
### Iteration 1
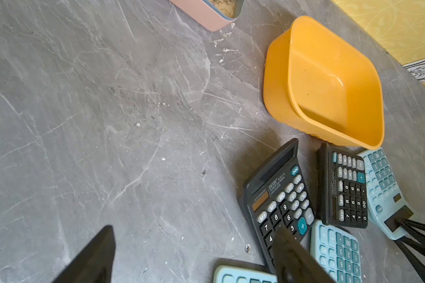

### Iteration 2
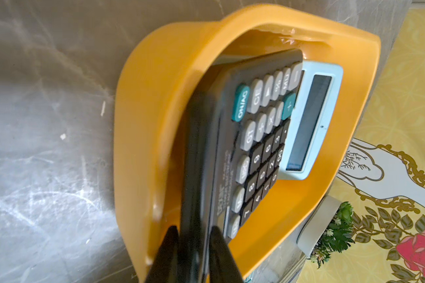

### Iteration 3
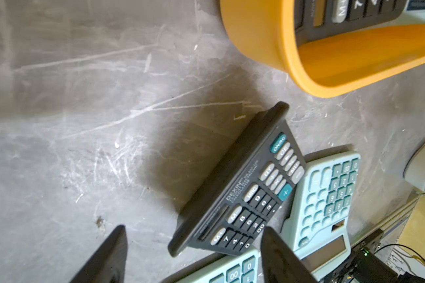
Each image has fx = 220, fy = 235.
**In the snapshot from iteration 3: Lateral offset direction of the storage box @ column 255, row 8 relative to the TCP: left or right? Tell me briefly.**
Right, judging by the image.


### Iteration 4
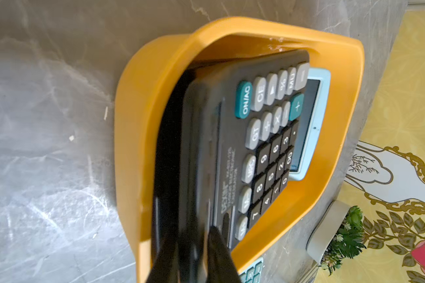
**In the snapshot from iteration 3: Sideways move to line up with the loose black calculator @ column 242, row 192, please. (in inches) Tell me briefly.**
I'd say 1.7in to the right.

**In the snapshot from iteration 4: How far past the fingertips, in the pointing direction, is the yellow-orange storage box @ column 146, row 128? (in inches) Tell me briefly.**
0.3in along the approach axis.


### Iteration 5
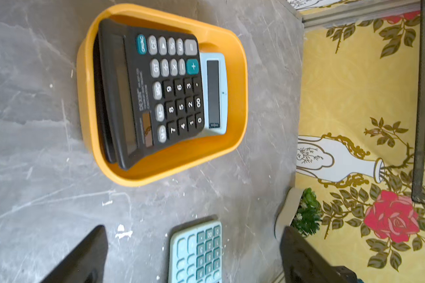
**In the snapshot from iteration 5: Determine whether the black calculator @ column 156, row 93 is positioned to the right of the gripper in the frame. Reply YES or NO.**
NO.


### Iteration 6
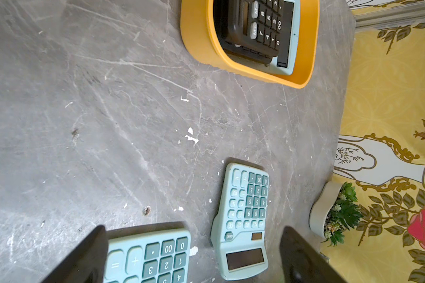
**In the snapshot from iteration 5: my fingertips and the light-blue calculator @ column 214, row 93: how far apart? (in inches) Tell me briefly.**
Something like 10.0in.

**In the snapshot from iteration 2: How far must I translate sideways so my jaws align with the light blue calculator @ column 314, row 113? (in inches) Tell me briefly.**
That's 4.7in to the right.

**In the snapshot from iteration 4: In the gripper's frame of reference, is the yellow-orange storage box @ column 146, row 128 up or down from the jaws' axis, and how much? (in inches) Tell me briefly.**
Jog 1.9in up.

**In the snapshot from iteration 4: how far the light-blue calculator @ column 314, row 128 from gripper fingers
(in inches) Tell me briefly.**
7.5in, roughly.

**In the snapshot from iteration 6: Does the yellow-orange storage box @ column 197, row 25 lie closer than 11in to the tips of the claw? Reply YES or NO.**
YES.

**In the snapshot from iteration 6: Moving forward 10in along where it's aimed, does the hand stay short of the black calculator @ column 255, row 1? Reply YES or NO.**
NO.

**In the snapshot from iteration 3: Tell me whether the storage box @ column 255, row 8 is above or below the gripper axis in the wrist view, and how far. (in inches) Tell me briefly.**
That's 3.3in up, gripper frame.

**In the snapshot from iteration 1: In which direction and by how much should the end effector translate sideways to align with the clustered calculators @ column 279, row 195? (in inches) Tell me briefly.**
For the clustered calculators @ column 279, row 195: 4.9in to the right.

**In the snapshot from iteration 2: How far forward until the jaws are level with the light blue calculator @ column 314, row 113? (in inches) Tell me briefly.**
5.0in ahead.

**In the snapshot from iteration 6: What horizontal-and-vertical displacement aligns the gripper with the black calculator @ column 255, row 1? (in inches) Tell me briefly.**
It needs 2.8in to the right and 3.2in up.

